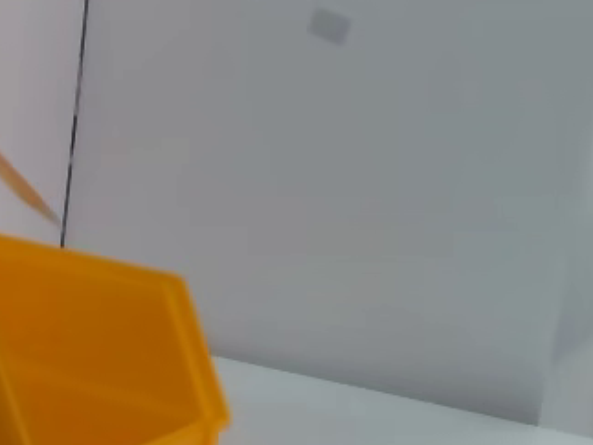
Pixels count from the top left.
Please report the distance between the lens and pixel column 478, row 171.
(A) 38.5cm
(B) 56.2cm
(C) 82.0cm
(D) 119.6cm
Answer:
(C)
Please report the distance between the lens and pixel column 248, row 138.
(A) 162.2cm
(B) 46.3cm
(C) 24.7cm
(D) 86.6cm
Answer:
(D)
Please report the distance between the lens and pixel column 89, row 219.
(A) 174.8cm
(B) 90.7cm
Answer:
(B)
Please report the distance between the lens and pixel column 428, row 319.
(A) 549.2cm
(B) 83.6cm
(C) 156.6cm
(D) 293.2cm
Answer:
(B)
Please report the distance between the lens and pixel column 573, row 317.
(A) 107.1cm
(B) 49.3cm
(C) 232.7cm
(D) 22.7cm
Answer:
(C)
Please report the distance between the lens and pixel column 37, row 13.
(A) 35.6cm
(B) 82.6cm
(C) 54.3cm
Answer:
(B)
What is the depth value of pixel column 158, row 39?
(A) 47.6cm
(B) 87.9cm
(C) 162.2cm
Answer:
(B)
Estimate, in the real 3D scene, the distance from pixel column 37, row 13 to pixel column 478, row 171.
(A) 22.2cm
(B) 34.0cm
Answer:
(B)
